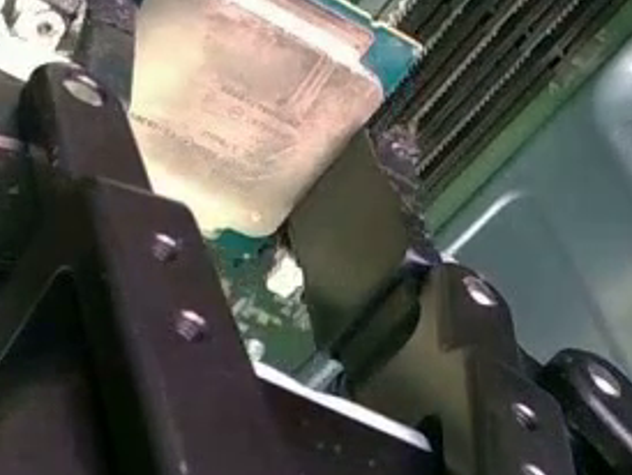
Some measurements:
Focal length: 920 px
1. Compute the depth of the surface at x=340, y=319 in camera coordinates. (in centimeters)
13.9 cm
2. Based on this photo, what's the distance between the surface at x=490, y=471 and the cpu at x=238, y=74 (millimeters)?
78 mm
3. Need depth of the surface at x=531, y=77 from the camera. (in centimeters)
21.5 cm
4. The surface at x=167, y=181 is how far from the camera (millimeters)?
155 mm
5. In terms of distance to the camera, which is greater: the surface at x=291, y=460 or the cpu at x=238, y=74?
the cpu at x=238, y=74
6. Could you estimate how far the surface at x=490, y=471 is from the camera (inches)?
3.5 in
